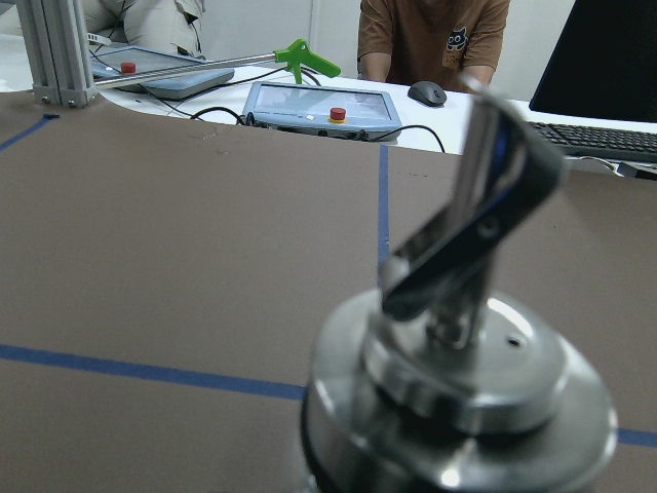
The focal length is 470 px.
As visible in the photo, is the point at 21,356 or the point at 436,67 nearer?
the point at 21,356

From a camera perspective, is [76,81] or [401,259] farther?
[76,81]

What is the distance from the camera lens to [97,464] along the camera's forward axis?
0.229 meters

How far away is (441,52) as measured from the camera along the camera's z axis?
141.5 cm

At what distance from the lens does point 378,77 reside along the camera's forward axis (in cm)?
135.8

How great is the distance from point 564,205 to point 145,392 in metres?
0.460

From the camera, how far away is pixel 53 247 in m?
0.365

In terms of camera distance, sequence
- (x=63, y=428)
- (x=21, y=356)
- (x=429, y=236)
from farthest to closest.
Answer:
(x=21, y=356) > (x=63, y=428) > (x=429, y=236)

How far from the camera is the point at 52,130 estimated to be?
536mm

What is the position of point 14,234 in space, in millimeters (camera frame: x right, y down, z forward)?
(-247, -8, 372)

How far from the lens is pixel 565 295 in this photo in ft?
1.264

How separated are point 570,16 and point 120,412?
2.179ft

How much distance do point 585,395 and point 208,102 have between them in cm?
92.5

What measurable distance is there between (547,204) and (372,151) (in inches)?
8.32

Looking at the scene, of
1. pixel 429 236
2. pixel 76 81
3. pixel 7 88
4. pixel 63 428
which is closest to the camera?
pixel 429 236

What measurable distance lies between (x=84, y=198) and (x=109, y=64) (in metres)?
0.721

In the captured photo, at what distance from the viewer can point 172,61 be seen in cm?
108.9

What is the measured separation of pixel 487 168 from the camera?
0.499 feet

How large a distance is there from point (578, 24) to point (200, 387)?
62.8 cm

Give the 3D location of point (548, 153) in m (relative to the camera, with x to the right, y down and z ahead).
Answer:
(0.066, -0.028, 0.143)

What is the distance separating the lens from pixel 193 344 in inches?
11.76

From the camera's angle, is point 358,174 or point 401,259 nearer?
point 401,259

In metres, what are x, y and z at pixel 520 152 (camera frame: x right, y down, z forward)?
(0.058, -0.028, 0.144)
